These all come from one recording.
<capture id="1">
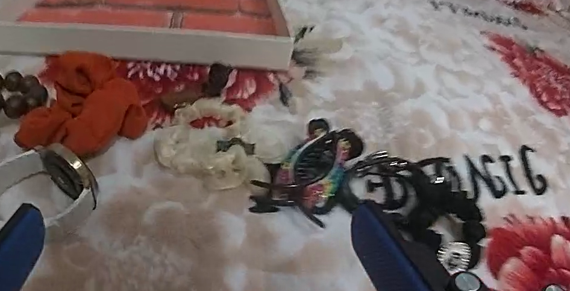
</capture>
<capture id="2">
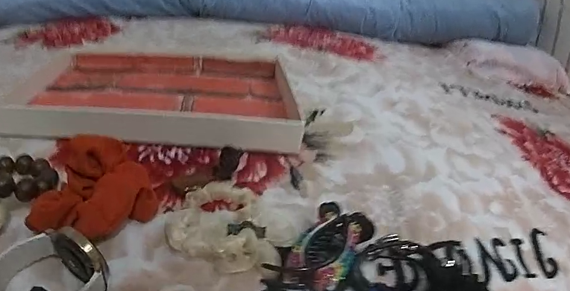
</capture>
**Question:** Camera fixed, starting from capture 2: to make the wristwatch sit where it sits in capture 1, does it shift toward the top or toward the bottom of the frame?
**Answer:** Toward the top.

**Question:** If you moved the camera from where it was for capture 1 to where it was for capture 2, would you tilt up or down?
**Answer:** Up.

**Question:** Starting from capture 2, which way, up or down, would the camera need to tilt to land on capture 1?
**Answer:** Down.

